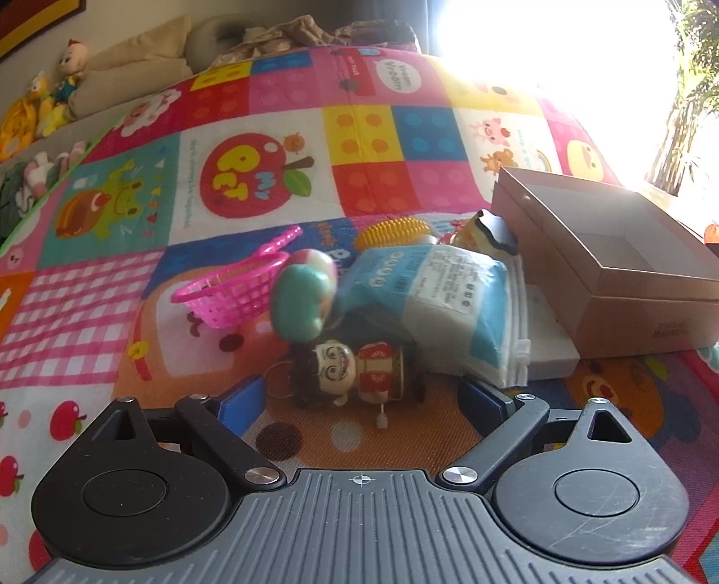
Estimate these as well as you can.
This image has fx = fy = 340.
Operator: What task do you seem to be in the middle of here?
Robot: Sorting or tidying a pile of small items
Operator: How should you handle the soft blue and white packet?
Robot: Grip it gently by its sides so the plastic wrapping isn't squashed or torn.
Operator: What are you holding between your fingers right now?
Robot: Nothing
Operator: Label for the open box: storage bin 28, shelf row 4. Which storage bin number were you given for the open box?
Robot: Bin 28
Operator: How far off is the yellow spiky ball at pixel (396, 232) from whoever took this picture?
Robot: 10.4 inches.
